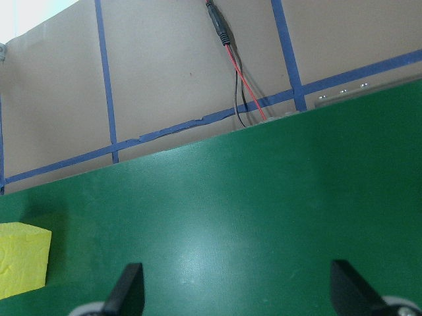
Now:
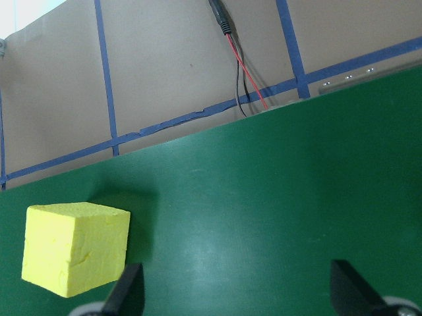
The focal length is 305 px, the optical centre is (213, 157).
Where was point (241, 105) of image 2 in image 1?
[239, 114]
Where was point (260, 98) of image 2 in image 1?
[257, 108]
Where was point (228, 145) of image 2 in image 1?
[227, 155]
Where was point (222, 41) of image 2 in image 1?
[221, 52]
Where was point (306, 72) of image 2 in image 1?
[302, 84]
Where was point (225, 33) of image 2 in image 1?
[224, 44]
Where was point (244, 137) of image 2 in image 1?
[242, 147]
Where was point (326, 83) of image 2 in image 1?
[321, 97]
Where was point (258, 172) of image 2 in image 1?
[255, 181]
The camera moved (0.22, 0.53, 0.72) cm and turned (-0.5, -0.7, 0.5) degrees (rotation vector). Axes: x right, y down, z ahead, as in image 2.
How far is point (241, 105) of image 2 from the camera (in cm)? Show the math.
Match in image 1: (239, 114)
Lens distortion: small
Without the rotation = (239, 114) rotated by (0.5, 0.7, -0.5) degrees = (242, 111)
Shift in y = 111 - 105 = 6 px, too small to triangulate
Estimated depth ≈ 31.4 cm
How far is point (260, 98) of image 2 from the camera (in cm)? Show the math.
Match in image 1: (257, 108)
Lens distortion: small
Without the rotation = (257, 108) rotated by (0.5, 0.7, -0.5) degrees = (260, 105)
Shift in y = 105 - 98 = 7 px, too small to triangulate
Estimated depth ≈ 30.6 cm
